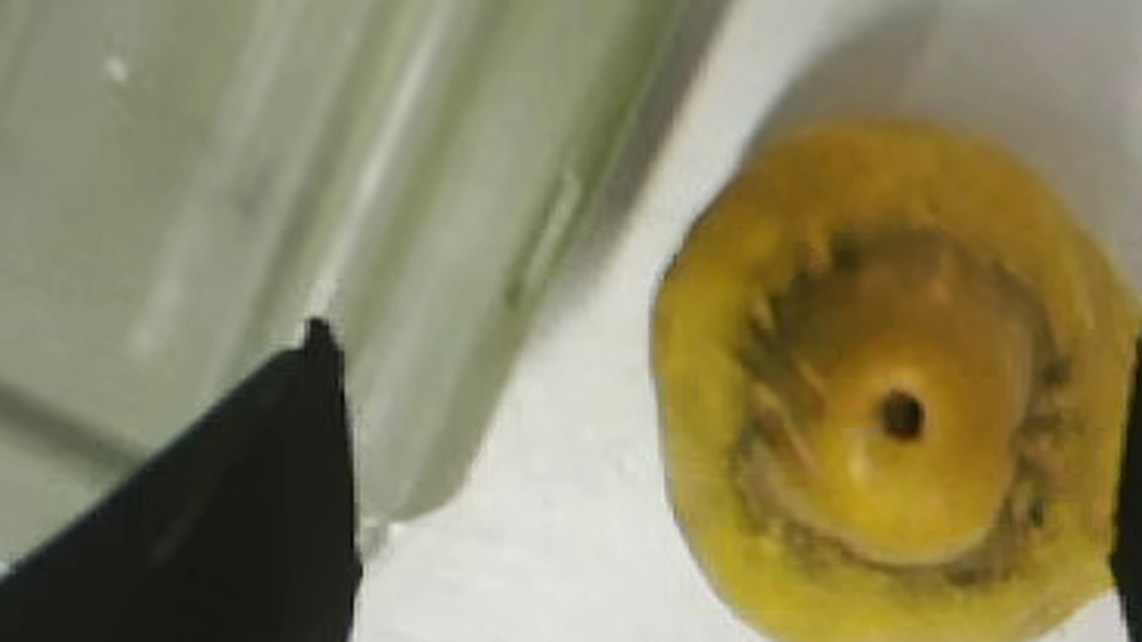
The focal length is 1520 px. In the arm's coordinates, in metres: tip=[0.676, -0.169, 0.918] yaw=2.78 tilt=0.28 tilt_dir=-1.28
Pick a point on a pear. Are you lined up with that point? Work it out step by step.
Pear: at (898, 383)
Where the gripper would land: (802, 265)
Gap right in the picture ≈ 0.012 m
Gap up in the picture ≈ -0.005 m
Picture right, in the arm's axes = (cos(yaw), sin(yaw)) = (cos(2.78), sin(2.78)) = (-0.935, 0.354)
Picture up, in the arm's axes = (-sin(yaw), cos(yaw)) = (-0.354, -0.935)
Move = gap right * picture right + gap up * picture up = 0.012 * (-0.935, 0.354) + (-0.005) * (-0.354, -0.935) = (-0.009, 0.009) m
Target = tip + move = (0.676, -0.169) + (-0.009, 0.009) = (0.667, -0.160) m
Length of the move = sqrt((-0.009)^2 + 0.009^2) = 0.013 m
Lined up (within 0.02 m)? 0.013 < 0.02, so yes
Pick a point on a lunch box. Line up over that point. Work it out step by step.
Lunch box: at (156, 57)
Where the gripper would land: (802, 265)
Gap right in the picture ≈ -0.076 m
Gap up in the picture ≈ 0.021 m
Picture right, in the arm's axes = (cos(yaw), sin(yaw)) = (cos(2.78), sin(2.78)) = (-0.935, 0.354)
Picture up, in the arm's axes = (-sin(yaw), cos(yaw)) = (-0.354, -0.935)
Move = gap right * picture right + gap up * picture up = -0.076 * (-0.935, 0.354) + 0.021 * (-0.354, -0.935) = (0.064, -0.047) m
Target = tip + move = (0.676, -0.169) + (0.064, -0.047) = (0.740, -0.216) m
Length of the move = sqrt(0.064^2 + (-0.047)^2) = 0.079 m
Lined up before the move (within 0.02 m)? 0.079 >= 0.02, so no
